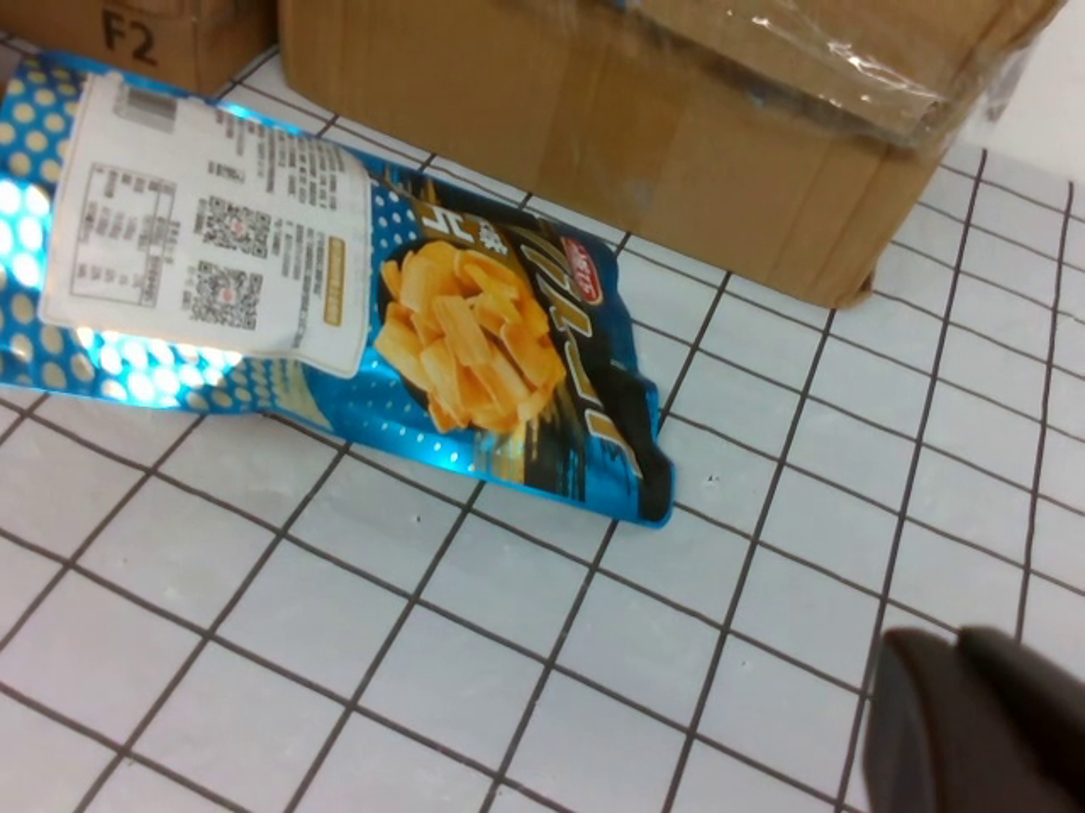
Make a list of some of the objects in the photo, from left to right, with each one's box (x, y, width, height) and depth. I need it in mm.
brown cardboard box: [0, 0, 276, 93], 435 mm
blue snack bag: [0, 56, 673, 469], 296 mm
brown cardboard box: [280, 0, 659, 307], 417 mm

